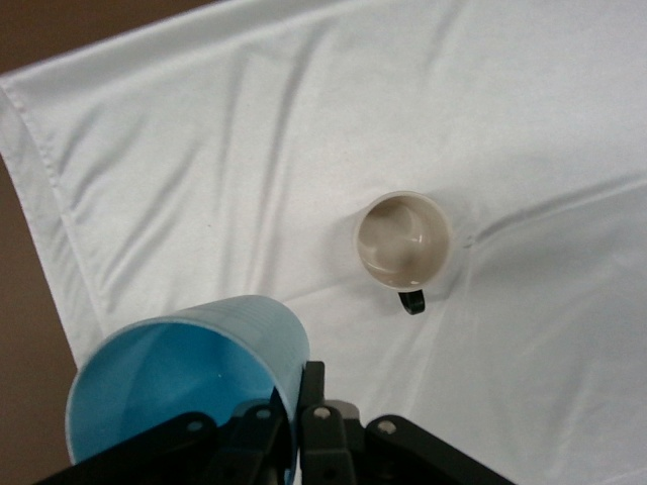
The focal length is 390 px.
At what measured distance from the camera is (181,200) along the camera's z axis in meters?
0.449

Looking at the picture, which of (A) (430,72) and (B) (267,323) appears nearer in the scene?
(B) (267,323)

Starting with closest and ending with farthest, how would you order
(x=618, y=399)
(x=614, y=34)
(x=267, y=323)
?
1. (x=267, y=323)
2. (x=614, y=34)
3. (x=618, y=399)

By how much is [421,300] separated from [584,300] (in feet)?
0.728

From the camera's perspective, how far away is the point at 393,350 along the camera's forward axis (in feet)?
1.518

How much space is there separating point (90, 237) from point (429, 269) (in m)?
0.383

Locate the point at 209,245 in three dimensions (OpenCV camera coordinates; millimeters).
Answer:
(-135, -2, 452)

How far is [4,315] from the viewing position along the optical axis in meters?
0.458

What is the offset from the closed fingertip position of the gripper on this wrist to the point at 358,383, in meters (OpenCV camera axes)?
(0.048, 0.100, 0.301)

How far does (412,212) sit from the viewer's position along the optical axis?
1.467ft

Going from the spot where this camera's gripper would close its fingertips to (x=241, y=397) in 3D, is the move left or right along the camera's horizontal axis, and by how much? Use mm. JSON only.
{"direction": "left", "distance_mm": 34}

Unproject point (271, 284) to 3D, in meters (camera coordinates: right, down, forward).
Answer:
(-0.064, 0.044, 0.456)

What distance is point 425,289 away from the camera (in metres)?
0.458

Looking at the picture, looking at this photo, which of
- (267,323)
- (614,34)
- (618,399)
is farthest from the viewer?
(618,399)

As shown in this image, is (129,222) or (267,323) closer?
(267,323)

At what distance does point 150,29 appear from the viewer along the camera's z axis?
1.410ft

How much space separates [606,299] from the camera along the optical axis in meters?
0.460

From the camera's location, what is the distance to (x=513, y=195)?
0.451 m

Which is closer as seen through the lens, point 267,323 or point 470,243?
point 267,323

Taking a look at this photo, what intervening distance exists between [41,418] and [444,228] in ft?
1.686

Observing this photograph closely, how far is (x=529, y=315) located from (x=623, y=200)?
172mm

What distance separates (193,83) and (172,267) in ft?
0.693

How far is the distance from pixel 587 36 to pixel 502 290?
0.303m

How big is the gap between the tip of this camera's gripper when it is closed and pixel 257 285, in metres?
0.300

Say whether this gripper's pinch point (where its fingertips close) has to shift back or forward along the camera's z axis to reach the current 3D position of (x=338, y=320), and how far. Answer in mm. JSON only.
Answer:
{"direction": "forward", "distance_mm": 296}

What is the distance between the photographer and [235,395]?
20.0 centimetres

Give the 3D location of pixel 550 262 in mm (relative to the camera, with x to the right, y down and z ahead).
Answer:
(263, 18, 457)
